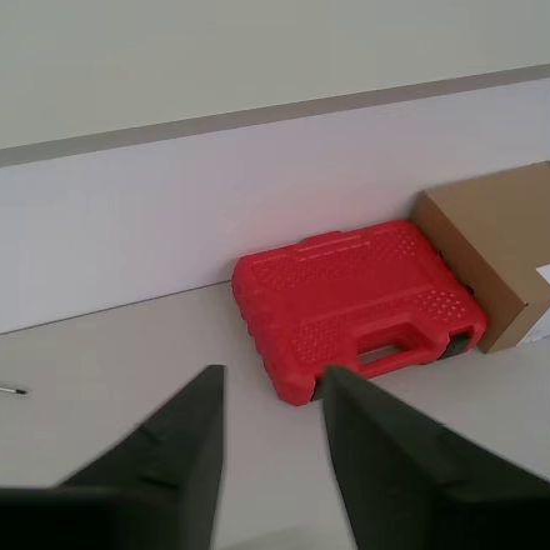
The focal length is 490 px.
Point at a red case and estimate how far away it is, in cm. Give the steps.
Location: (336, 296)
Edge pixels: (253, 337), (450, 272)
Size in pixels = sqrt((450 - 253)^2 + (337 - 272)^2) = 207 px
Physical size: about 26.9 cm
Depth = focal length * physical size / size in pixels = 490 * 26.9 / 207 = 63.7 cm
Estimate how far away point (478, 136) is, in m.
0.62
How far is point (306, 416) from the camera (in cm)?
57.0
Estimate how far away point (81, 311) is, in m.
0.65
